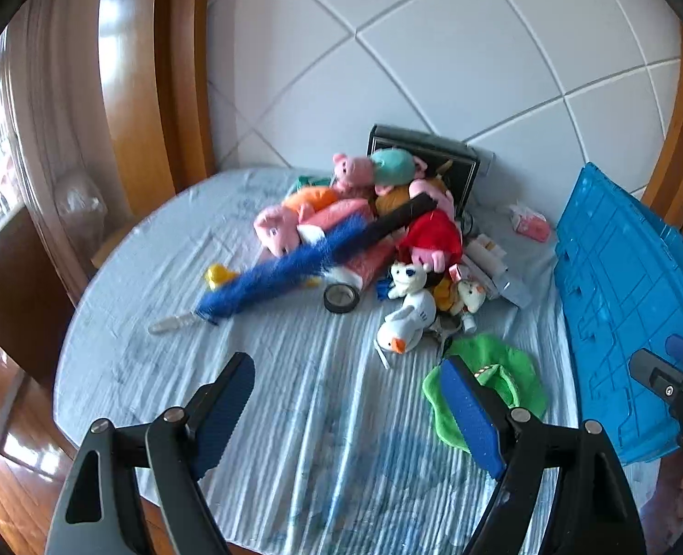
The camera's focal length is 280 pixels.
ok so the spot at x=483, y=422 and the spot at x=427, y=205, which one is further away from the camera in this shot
The spot at x=427, y=205
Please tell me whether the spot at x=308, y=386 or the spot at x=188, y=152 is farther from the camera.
The spot at x=188, y=152
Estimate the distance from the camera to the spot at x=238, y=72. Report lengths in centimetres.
63.1 cm
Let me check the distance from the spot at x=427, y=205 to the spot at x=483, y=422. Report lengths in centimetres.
45.0 cm
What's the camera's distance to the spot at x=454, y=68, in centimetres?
53.3 cm
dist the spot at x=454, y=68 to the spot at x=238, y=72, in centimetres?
59.3 cm
